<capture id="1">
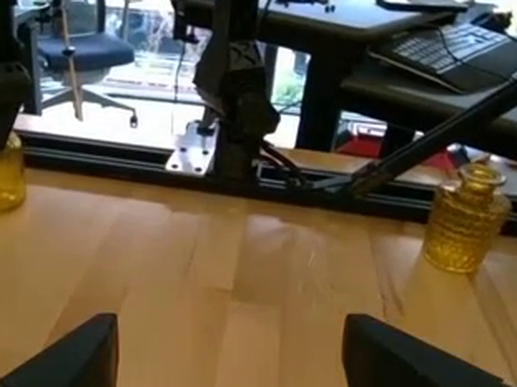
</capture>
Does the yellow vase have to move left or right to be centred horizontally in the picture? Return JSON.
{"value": "left"}
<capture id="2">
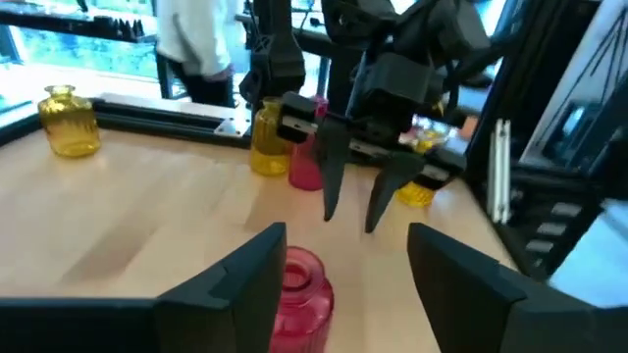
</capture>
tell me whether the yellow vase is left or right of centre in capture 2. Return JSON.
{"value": "left"}
